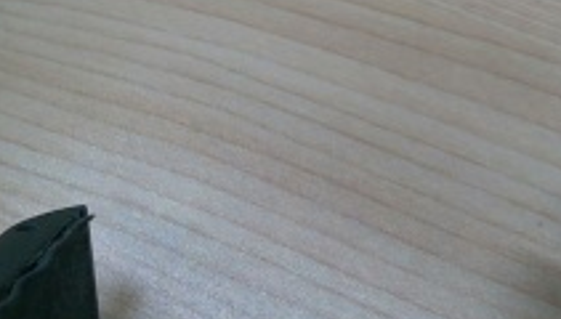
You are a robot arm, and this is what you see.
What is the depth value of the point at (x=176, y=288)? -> The point at (x=176, y=288) appears at a camera distance of 11 centimetres.
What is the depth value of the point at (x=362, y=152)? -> The point at (x=362, y=152) appears at a camera distance of 12 centimetres.
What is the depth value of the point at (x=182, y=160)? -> The point at (x=182, y=160) appears at a camera distance of 12 centimetres.
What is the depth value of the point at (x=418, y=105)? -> The point at (x=418, y=105) appears at a camera distance of 13 centimetres.
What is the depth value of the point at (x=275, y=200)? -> The point at (x=275, y=200) appears at a camera distance of 11 centimetres.
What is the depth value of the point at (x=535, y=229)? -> The point at (x=535, y=229) appears at a camera distance of 11 centimetres.
